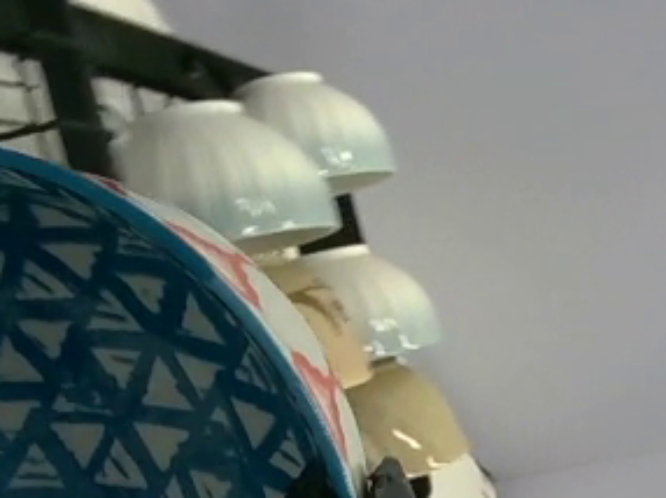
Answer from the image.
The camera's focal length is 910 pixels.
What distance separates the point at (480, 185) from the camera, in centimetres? Roughly 71.6 centimetres.
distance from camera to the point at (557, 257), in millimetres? Roughly 774 millimetres.
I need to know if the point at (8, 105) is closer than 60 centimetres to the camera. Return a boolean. True
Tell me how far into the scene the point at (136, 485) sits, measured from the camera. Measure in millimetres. Roughly 186 millimetres.
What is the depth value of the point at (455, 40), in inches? Roughly 24.5 inches.
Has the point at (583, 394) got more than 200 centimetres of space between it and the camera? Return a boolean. False
